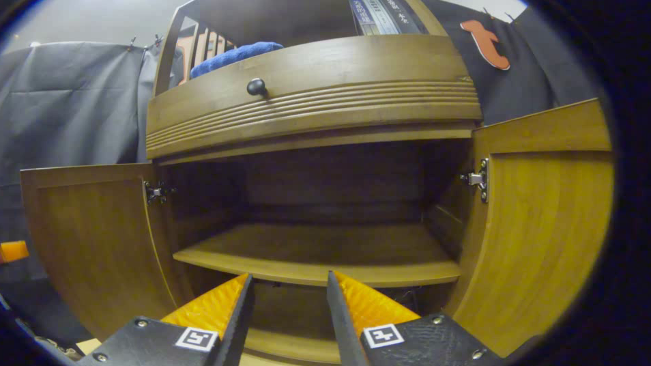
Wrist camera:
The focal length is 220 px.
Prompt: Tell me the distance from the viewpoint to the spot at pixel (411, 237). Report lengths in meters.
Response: Around 0.464 meters.

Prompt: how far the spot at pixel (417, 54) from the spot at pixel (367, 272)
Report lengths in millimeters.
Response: Somewhere around 366 millimeters.

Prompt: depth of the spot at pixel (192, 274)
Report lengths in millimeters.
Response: About 407 millimeters.

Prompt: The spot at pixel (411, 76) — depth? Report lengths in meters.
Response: It's 0.225 meters away.

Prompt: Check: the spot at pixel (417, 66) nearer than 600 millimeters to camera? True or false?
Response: True

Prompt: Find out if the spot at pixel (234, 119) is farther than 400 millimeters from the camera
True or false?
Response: False

